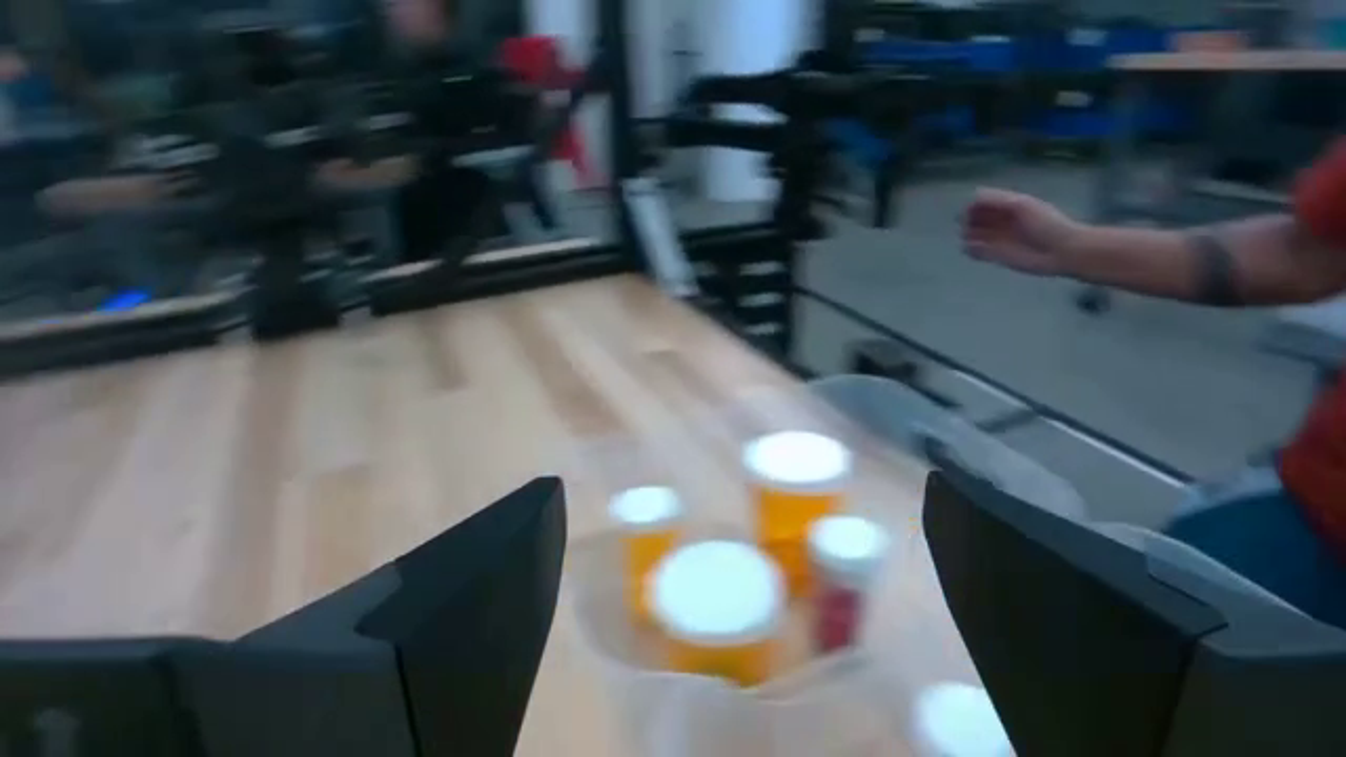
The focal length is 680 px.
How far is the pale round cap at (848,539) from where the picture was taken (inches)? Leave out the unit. 11
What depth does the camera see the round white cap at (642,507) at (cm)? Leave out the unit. 29
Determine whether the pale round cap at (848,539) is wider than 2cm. yes
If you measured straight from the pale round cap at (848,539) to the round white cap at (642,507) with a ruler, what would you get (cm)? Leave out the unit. 9
